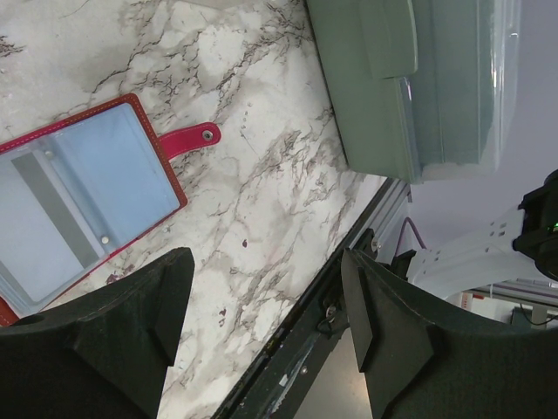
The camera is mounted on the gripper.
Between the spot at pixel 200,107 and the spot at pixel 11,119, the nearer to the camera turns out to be the spot at pixel 11,119.
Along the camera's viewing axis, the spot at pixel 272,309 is 445 mm out.
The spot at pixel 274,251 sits 437 mm from the camera.
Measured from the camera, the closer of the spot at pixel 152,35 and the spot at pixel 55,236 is the spot at pixel 55,236.
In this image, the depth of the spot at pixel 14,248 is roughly 210 mm.
